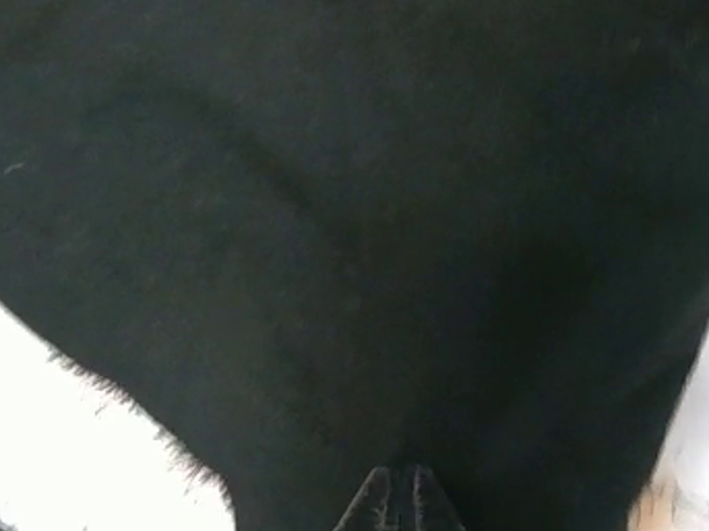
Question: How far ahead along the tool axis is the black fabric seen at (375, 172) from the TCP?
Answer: The remaining forward travel before the fingers are even with the black fabric seen at (375, 172) is 3.1 cm.

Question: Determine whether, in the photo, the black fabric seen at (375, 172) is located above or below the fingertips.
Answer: The black fabric seen at (375, 172) appears above the fingertips in the photo.

